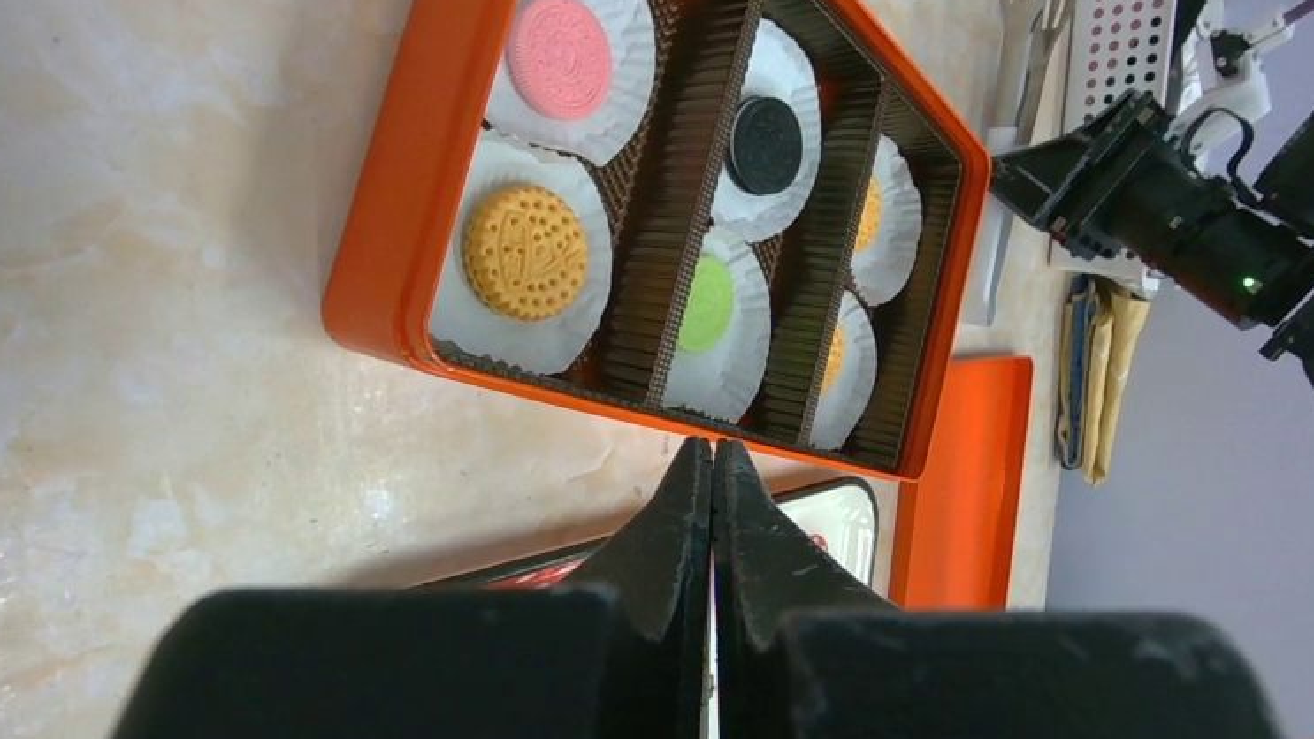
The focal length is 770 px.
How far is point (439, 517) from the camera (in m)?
0.278
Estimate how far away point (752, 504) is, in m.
0.108
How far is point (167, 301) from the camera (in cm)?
20.8
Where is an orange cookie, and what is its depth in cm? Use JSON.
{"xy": [526, 259], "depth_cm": 27.4}
